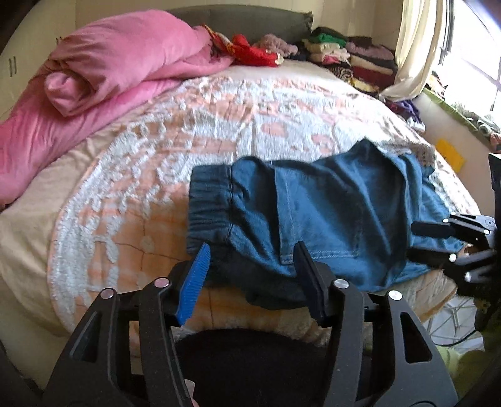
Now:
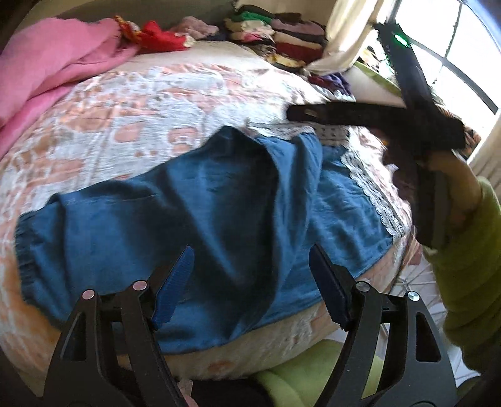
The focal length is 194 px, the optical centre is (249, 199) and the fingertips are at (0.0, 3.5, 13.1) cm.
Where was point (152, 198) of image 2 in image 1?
[333, 178]
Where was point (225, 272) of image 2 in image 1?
[382, 240]
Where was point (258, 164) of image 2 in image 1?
[387, 171]
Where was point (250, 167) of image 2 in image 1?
[382, 171]
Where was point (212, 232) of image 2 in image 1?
[372, 210]
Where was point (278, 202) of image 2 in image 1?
[405, 198]
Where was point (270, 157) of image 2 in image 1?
[396, 167]
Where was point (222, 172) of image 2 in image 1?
[366, 172]
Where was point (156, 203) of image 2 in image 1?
[337, 183]
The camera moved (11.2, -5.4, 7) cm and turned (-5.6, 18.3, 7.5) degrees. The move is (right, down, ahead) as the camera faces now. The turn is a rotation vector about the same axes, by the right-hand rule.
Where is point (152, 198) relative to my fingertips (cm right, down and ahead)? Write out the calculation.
Match in image 1: (333, 178)
Lens distortion: too large to triangulate
Estimated depth ~ 16.2 cm
Right of the camera ~ -9.0 cm
Down from the camera ~ -0.2 cm
From the fingertips = (right, down, depth) - fingertips = (-9.0, -0.2, 16.2) - (0.0, 3.5, 13.1) = (-9.0, -3.7, 3.1) cm
Between the fingers? no
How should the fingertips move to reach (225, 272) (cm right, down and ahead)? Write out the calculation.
Match in image 1: (382, 240)
Lens distortion: too large to triangulate
Estimated depth ~ 15.6 cm
Right of the camera ~ -2.1 cm
Down from the camera ~ 6.2 cm
From the fingertips = (right, down, depth) - fingertips = (-2.1, 6.2, 15.6) - (0.0, 3.5, 13.1) = (-2.1, 2.7, 2.5) cm
Between the fingers? no
